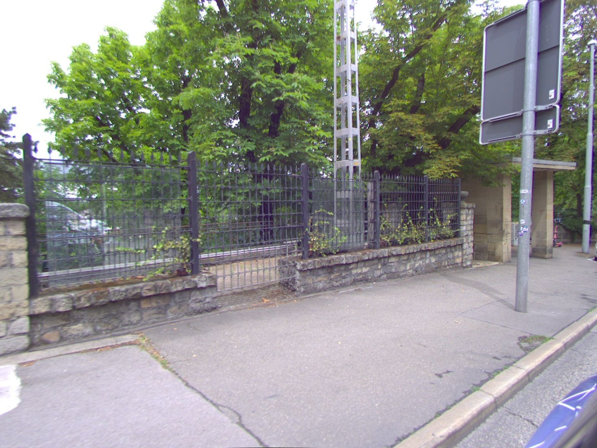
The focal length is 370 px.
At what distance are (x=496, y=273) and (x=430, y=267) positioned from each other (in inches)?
74.9

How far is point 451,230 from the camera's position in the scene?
9754 mm

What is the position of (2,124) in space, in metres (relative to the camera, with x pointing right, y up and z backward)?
(-20.81, 6.74, -24.57)

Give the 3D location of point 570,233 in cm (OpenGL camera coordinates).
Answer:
(1562, -53, -2250)

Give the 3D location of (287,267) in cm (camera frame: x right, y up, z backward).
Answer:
(-20, -69, -617)

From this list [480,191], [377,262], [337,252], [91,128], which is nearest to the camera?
[337,252]

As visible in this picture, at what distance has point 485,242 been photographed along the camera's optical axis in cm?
1279

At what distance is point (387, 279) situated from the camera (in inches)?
305

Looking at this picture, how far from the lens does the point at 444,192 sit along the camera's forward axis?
13960mm

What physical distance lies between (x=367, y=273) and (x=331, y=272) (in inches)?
41.8

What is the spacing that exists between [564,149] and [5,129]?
35506 mm

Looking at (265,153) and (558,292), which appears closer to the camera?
(558,292)

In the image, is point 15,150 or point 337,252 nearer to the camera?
point 337,252

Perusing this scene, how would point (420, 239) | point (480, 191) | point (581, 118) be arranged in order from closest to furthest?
1. point (420, 239)
2. point (480, 191)
3. point (581, 118)

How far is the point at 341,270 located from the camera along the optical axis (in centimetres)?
673

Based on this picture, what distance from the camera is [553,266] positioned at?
37.8 feet

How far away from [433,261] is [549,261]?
6484 millimetres

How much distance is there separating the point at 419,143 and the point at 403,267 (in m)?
3.74

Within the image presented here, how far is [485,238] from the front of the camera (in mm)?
12902

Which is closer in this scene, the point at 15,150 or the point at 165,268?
the point at 165,268

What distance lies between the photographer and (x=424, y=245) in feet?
28.5

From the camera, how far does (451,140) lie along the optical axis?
11.5 metres

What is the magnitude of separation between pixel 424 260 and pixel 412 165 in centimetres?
419
